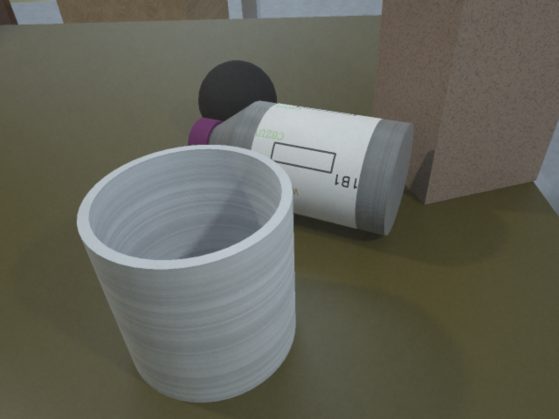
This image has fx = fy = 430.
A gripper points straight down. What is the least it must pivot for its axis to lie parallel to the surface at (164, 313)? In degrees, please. 0 deg
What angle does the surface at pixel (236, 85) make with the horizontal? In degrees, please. 46 deg
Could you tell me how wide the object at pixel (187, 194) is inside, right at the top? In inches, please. 3 inches
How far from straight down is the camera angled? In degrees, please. 53 deg
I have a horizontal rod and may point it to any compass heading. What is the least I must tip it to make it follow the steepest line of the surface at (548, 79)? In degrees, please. 90 deg
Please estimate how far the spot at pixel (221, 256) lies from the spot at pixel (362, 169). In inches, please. 4 inches
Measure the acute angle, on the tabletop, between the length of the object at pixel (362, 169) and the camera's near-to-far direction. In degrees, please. 63 deg
